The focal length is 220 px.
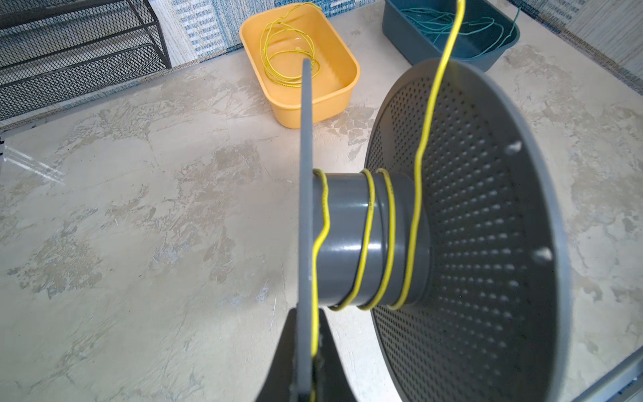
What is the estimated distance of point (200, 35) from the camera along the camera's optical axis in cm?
48.3

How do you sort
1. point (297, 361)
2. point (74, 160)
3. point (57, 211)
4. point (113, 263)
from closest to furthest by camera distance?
1. point (297, 361)
2. point (113, 263)
3. point (57, 211)
4. point (74, 160)

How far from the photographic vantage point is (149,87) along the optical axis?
469 millimetres

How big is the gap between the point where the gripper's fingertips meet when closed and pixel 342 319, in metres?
0.222

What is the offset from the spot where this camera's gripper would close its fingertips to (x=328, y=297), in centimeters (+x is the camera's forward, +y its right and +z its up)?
(1.9, 1.1, 0.2)

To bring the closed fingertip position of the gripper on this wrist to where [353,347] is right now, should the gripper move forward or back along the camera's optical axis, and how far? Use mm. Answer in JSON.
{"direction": "forward", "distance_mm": 181}

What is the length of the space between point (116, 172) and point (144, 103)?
148 mm

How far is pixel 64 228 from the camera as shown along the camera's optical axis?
13.91 inches

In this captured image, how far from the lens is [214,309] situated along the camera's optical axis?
29.9 cm

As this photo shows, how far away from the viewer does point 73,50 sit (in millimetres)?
400

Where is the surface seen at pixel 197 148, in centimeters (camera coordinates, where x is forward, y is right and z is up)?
(40.2, -19.7, 7.6)

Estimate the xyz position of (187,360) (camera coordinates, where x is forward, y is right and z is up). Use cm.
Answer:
(27.8, -14.9, -19.3)

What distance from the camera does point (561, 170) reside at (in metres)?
0.358

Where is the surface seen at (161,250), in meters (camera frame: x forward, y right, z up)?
(0.333, -0.217, -0.078)

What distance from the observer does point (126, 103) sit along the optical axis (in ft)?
1.488

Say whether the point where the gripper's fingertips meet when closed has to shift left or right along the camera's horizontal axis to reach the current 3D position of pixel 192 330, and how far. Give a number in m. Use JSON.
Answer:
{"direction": "left", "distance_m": 0.149}

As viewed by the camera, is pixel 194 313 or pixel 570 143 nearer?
pixel 194 313

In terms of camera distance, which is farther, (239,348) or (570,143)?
(570,143)

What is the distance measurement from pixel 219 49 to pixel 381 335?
599 millimetres

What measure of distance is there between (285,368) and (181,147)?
0.426m

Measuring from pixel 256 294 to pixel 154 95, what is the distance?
0.425m

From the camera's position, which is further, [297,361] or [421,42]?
[421,42]

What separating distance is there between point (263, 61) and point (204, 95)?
13.8 cm

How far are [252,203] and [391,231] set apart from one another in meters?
0.278

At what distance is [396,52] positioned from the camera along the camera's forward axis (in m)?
0.479

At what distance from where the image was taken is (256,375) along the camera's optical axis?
0.883ft

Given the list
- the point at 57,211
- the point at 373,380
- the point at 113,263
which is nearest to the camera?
the point at 373,380
